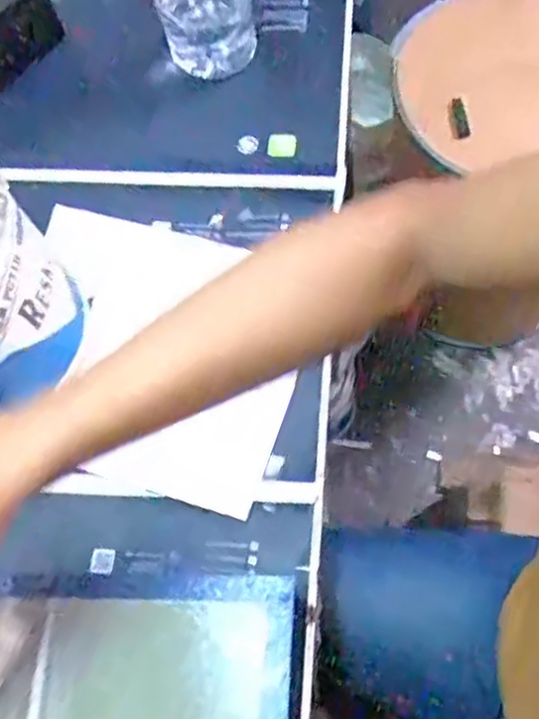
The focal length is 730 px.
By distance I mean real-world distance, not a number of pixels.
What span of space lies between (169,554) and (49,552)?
0.285 feet

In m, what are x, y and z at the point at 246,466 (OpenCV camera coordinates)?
(-0.016, 0.082, 0.577)

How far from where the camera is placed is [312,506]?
0.56 meters

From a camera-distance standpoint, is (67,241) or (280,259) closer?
(280,259)

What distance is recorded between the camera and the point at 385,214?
0.36 metres

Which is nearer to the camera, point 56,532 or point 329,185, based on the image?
point 56,532

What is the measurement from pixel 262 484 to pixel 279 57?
1.475 ft

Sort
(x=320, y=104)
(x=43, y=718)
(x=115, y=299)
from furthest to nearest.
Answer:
(x=320, y=104) > (x=115, y=299) > (x=43, y=718)

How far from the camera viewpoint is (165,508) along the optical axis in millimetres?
580

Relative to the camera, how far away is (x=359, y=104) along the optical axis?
152.0 cm

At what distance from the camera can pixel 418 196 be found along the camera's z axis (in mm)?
377

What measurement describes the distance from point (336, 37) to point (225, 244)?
0.939 feet

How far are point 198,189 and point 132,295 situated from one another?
0.386 ft

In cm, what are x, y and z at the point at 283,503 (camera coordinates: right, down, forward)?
(1.2, 10.9, 56.8)

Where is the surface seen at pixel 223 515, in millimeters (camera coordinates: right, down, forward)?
(-33, 117, 572)

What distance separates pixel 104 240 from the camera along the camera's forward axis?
0.67 meters

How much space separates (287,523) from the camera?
0.56 metres

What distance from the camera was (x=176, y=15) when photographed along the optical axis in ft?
2.24

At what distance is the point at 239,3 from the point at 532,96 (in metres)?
0.50

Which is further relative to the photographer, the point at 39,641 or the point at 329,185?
the point at 329,185

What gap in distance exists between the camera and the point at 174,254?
65.0cm

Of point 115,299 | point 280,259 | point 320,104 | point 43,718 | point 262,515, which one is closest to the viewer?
point 280,259

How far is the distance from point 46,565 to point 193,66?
1.541ft
